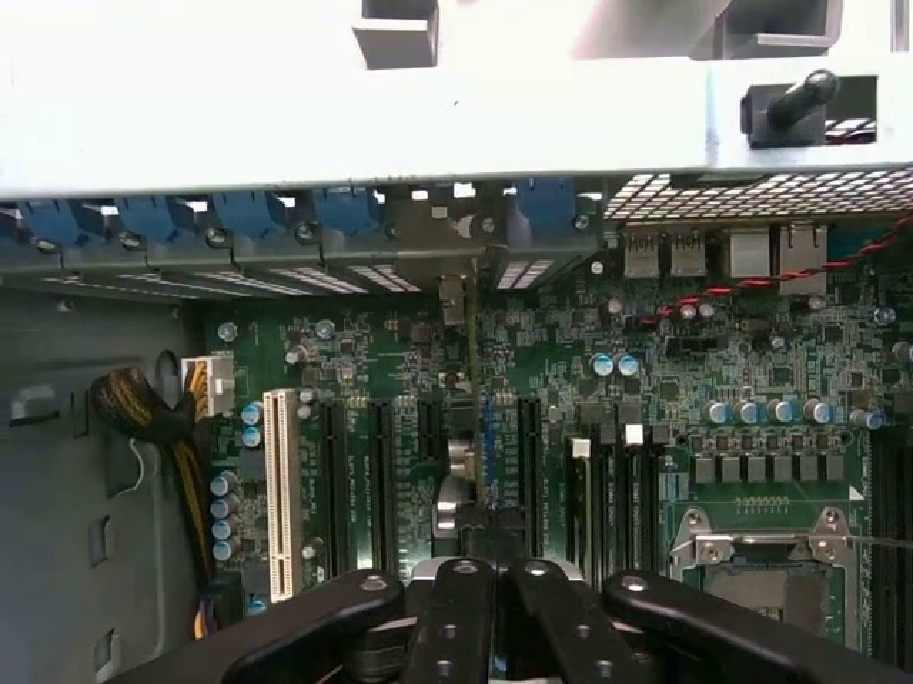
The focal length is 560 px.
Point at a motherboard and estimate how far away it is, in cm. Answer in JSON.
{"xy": [568, 426], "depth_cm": 23.2}
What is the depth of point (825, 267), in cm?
20.1
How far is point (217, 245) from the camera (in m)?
0.128
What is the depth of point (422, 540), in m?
0.236
